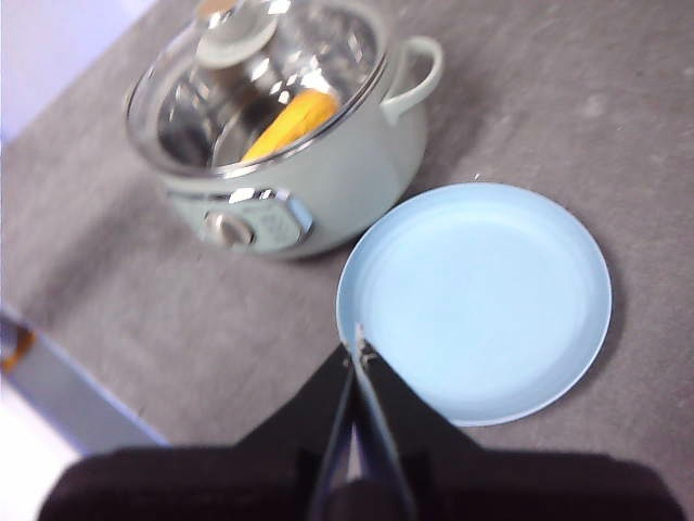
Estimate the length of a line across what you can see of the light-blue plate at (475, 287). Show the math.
True span ≈ 19.6 cm
Edges: (380, 220), (585, 372)
Span in the image = √((585 - 380)² + (372 - 220)²) = 255 px
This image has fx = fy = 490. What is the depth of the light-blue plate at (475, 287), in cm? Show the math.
Depth = focal length · true span / span in the image = 490 · 19.6 / 255 = 37.7 cm
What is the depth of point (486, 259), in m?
0.394
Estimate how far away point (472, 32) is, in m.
0.550
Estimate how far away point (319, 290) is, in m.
0.434
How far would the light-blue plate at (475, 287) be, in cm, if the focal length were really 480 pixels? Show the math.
Depth = focal length · true span / span in the image = 480 · 19.6 / 255 = 36.9 cm
